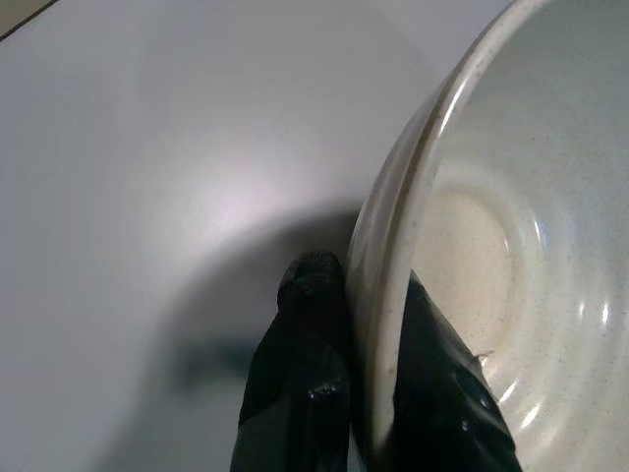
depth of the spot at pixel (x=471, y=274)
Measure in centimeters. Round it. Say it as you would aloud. fourteen centimetres
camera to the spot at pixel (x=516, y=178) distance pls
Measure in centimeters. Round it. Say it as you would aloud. fourteen centimetres
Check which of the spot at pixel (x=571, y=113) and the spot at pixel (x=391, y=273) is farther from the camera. the spot at pixel (x=571, y=113)
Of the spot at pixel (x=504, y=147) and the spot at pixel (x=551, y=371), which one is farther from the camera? the spot at pixel (x=551, y=371)
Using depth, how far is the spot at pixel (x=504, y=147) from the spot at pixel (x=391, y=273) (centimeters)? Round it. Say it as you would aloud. ten centimetres
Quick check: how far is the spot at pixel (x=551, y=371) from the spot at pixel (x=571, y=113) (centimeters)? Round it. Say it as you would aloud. ten centimetres
